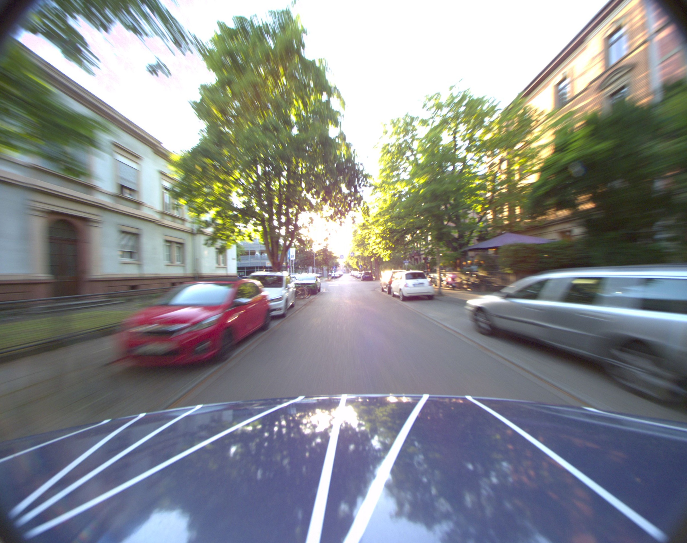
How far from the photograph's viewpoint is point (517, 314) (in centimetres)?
432

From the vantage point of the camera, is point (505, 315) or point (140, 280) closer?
point (505, 315)

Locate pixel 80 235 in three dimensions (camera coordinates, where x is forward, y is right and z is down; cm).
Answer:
(1081, -1182, -175)

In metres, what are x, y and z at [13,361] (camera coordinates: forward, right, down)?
(4.36, -5.99, 1.57)

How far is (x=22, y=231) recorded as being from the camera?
8747mm

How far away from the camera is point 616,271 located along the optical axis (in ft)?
23.4

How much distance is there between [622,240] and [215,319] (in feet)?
37.2

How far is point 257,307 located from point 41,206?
1057 centimetres

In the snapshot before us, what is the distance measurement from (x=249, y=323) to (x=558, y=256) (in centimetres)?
1356

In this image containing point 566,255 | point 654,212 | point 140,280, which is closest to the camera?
point 654,212

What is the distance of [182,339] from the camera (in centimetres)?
368

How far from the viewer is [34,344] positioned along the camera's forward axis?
18.0 ft

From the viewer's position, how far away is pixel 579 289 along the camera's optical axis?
357 centimetres

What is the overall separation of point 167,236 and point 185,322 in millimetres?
15730

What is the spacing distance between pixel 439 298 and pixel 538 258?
480 centimetres

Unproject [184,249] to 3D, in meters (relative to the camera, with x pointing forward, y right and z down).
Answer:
(17.96, -11.93, -1.83)

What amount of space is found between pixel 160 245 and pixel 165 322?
14.9m

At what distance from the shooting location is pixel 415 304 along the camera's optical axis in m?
11.4

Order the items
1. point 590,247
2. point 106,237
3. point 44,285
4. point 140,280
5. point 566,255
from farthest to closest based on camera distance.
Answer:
point 140,280
point 106,237
point 566,255
point 44,285
point 590,247

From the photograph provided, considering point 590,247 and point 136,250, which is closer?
point 590,247

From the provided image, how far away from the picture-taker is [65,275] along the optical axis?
1032 cm

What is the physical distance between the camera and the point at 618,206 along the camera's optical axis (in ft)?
21.8

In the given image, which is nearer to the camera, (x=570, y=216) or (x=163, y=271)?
(x=570, y=216)
